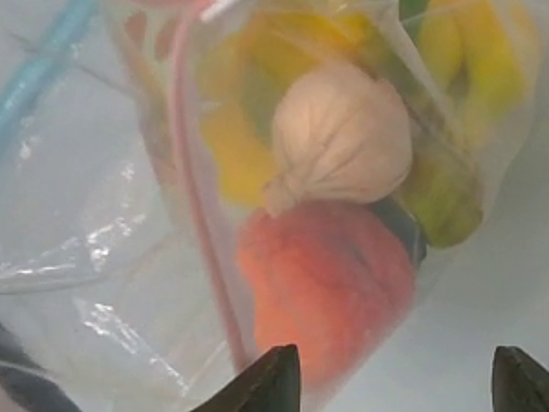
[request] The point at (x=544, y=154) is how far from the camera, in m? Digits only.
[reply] 0.341
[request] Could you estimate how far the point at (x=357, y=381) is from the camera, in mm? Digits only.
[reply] 360
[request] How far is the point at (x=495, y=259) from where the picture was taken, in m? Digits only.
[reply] 0.340
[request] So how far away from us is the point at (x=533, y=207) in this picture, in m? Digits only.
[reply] 0.336
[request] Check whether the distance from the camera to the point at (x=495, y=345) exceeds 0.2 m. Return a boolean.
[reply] True
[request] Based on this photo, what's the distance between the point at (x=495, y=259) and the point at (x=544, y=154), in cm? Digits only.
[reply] 5.7
